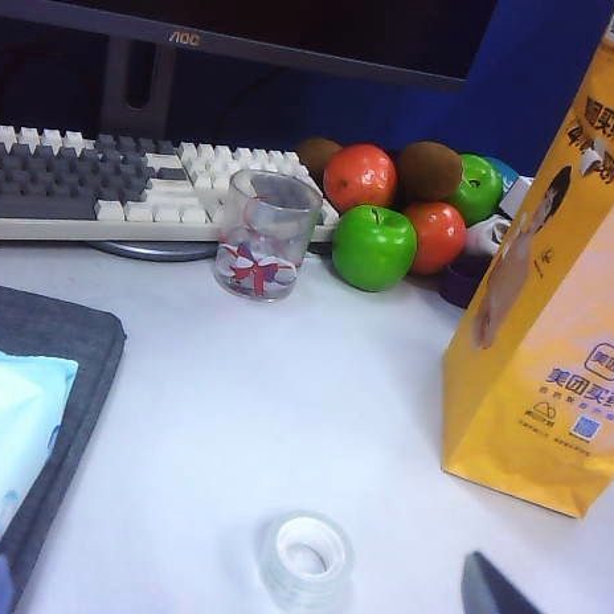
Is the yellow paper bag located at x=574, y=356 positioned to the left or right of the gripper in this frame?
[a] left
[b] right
b
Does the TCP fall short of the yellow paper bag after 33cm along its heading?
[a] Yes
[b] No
b
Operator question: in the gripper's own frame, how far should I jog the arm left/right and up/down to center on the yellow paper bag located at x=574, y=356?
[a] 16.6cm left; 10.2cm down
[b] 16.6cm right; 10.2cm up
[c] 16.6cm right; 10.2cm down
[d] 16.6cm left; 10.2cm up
c
